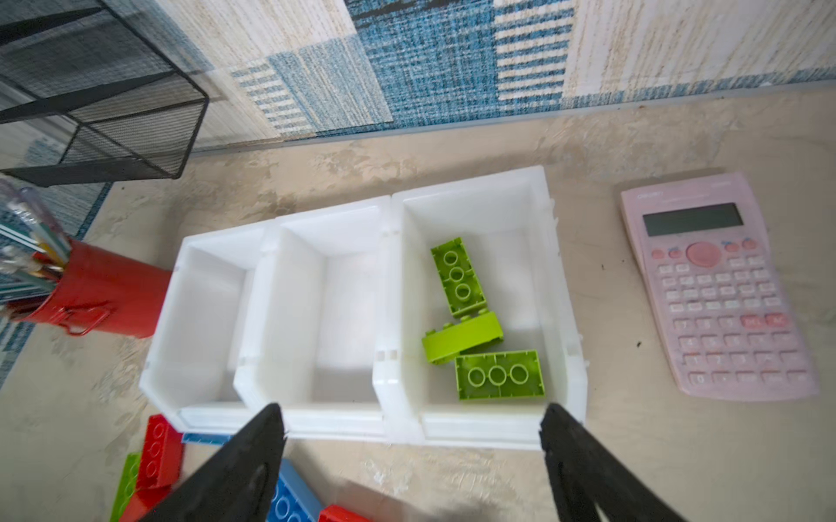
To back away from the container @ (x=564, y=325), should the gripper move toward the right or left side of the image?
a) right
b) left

b

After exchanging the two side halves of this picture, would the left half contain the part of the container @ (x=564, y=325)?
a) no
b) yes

b

